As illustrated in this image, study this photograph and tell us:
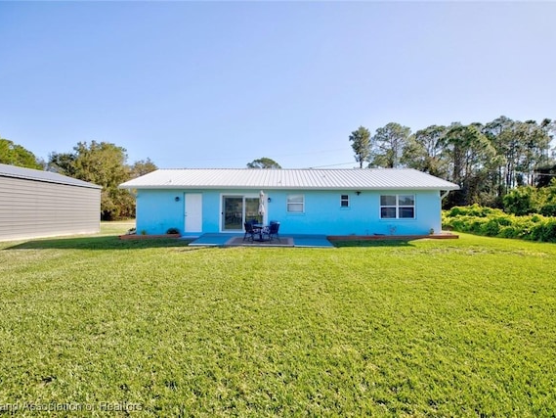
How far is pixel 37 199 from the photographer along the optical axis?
13194 mm

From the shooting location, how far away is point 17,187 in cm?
1226

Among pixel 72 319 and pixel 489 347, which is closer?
pixel 489 347

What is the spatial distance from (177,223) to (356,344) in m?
11.0

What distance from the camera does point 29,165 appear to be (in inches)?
1196

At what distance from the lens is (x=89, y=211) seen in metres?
16.2

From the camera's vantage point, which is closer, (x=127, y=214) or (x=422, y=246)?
(x=422, y=246)

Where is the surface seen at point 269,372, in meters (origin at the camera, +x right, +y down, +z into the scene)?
(-0.09, 1.72, 2.71)

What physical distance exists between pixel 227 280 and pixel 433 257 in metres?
6.28

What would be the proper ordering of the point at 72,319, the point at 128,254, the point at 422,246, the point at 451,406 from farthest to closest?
the point at 422,246, the point at 128,254, the point at 72,319, the point at 451,406

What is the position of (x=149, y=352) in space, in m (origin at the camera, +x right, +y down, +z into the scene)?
(-1.50, 1.69, 3.02)

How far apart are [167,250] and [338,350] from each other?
7.46 m

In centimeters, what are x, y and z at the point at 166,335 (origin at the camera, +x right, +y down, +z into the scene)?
(-146, 166, 338)

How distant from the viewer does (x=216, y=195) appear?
1253 cm

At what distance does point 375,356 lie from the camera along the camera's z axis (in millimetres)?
2981

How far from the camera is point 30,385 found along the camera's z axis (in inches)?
98.5

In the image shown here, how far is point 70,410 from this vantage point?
2229mm

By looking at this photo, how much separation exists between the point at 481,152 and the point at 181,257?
35562 millimetres

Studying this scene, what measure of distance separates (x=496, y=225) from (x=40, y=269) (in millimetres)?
19068

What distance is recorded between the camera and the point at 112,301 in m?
4.46

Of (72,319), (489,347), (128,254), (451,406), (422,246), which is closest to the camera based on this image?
(451,406)

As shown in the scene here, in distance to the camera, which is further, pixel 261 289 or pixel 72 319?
pixel 261 289

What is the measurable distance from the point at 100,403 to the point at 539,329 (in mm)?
5399
